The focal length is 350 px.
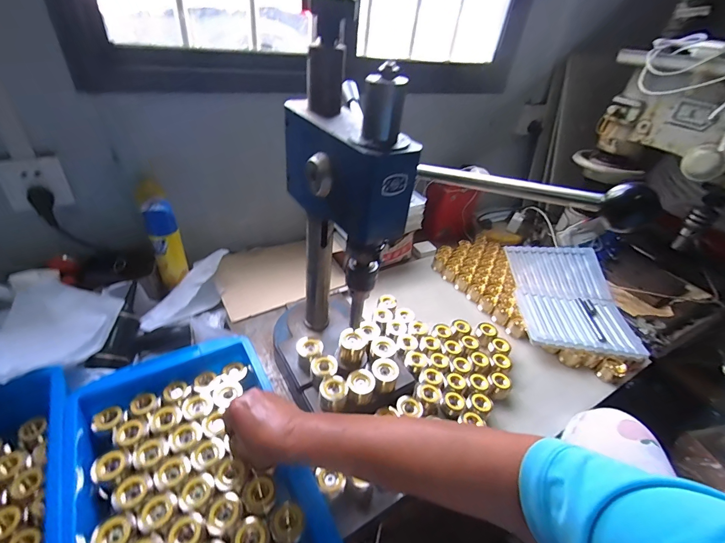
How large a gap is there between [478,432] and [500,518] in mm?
69

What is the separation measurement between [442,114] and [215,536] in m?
1.11

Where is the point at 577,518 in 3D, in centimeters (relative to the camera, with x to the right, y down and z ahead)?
(15.0, 17.4, 24.7)

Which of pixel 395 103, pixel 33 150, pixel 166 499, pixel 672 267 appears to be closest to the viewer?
pixel 395 103

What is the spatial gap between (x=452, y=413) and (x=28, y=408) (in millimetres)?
722

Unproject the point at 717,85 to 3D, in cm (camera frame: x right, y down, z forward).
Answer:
(64.8, -34.0, 66.2)

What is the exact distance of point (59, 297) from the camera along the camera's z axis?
571 mm

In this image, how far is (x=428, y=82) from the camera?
1010 mm

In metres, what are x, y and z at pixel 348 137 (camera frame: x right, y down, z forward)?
(-0.015, -0.132, 0.344)

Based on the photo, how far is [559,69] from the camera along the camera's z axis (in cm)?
99.4

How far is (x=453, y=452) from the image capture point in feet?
1.04

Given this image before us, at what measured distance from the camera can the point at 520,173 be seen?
1.13 meters

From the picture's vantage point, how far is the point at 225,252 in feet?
2.42

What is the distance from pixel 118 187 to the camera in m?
0.63

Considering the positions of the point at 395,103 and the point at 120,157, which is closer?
the point at 395,103

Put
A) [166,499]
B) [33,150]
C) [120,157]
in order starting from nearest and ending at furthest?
[166,499] < [33,150] < [120,157]

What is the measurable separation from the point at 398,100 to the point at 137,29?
0.53 meters

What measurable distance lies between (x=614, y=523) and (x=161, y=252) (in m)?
0.70

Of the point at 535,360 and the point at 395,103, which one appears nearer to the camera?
the point at 395,103

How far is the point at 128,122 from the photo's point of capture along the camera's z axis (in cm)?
59.9

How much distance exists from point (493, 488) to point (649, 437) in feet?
1.26

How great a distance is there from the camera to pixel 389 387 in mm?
541

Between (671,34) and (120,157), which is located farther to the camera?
(671,34)
